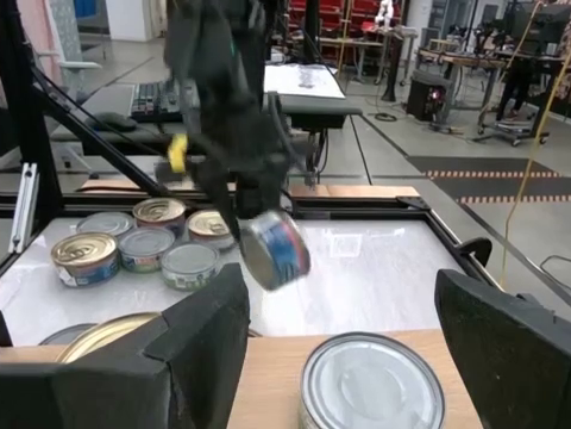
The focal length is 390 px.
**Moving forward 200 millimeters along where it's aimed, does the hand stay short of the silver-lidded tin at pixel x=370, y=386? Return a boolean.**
False

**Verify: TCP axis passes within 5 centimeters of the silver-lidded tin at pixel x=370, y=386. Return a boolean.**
False

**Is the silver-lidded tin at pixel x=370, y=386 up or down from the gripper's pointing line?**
Down

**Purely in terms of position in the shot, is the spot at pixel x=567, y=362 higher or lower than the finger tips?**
Lower

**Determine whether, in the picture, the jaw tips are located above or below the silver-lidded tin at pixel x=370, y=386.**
Above

